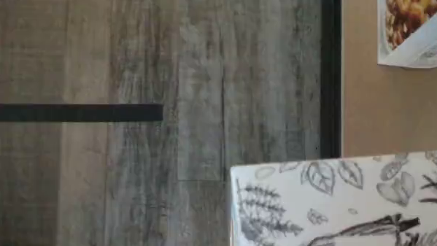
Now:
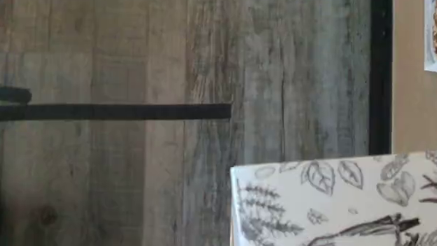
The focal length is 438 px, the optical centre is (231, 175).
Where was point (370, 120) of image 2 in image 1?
[322, 123]
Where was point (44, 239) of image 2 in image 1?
out of view
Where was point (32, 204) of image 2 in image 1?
out of view
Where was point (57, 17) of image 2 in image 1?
out of view
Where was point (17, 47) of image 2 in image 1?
out of view
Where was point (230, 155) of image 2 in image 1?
[161, 163]
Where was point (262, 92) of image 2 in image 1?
[199, 91]
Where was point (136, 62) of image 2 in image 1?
[52, 55]
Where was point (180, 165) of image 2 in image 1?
[102, 174]
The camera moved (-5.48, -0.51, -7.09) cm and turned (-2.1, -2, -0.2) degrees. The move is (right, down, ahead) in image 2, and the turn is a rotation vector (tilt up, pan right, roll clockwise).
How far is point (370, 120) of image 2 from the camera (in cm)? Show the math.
Same point in image 1: (322, 123)
Lens distortion: small
Without the rotation = (322, 123) rotated by (2.1, 2, 0.2) degrees = (339, 107)
Disparity in x = 339 - 370 = -31 px
Pixels from centre = 339 - 231 = 108 px
Depth = (focal length * move right - pixels from centre * move ahead) / disparity = (438 * (-5.48) - 108 * (-7.09)) / (-31) = (-2400.24 - (-765.72)) / (-31) = -1634.52 / (-31) = 52.7 cm
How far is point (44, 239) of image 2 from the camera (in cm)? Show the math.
Same point in image 1: out of view, so can't triangulate
Estimated depth ≈ 51.6 cm
